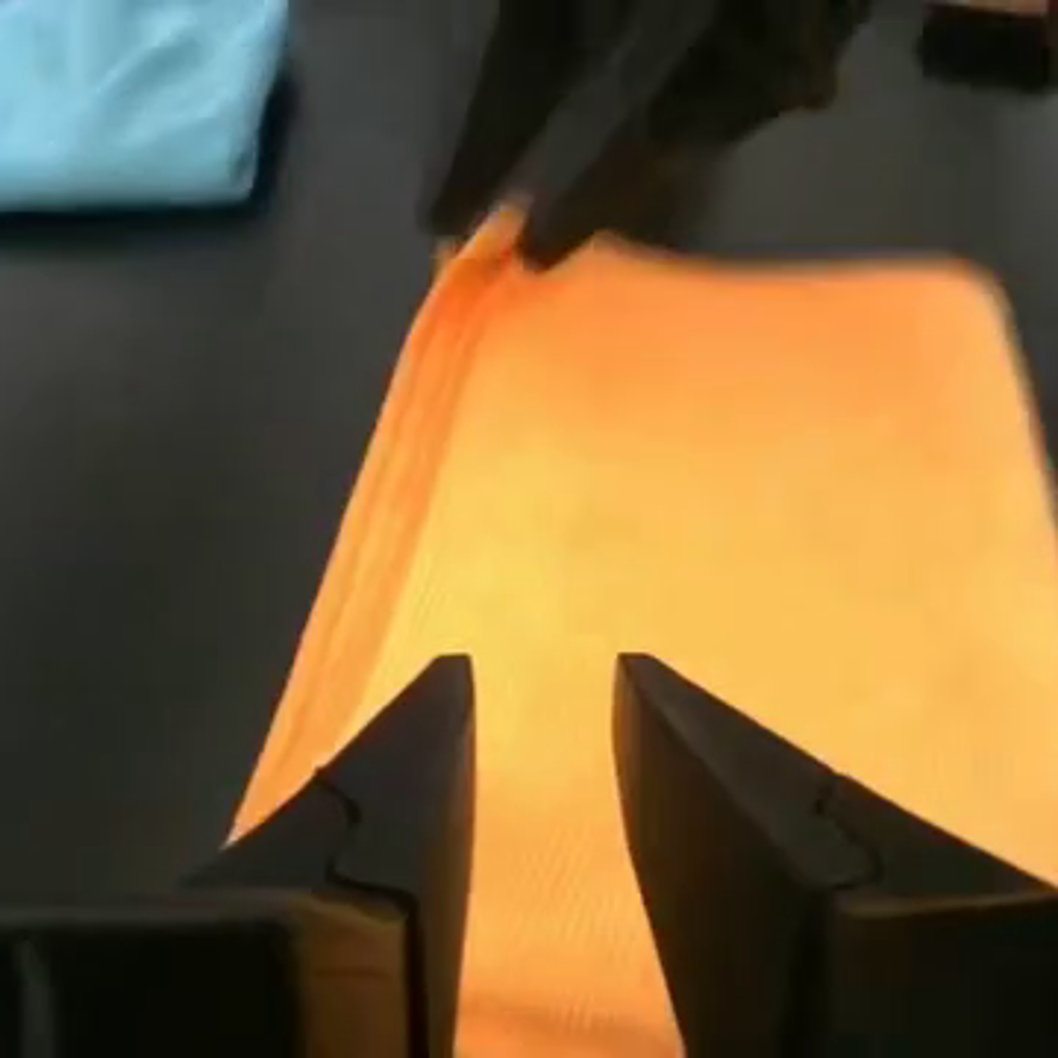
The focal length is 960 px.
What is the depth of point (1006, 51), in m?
0.196
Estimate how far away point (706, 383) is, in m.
0.245
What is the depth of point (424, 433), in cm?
24.2
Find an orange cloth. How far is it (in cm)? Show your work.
Location: (703, 471)
Opposite edges: (280, 712), (1057, 523)
Span in the image = √((1057 - 280)² + (712 - 523)²) = 800 px
Real span ≈ 17.3 cm
Distance = focal length · real span / span in the image = 960 · 17.3 / 800 = 20.8 cm
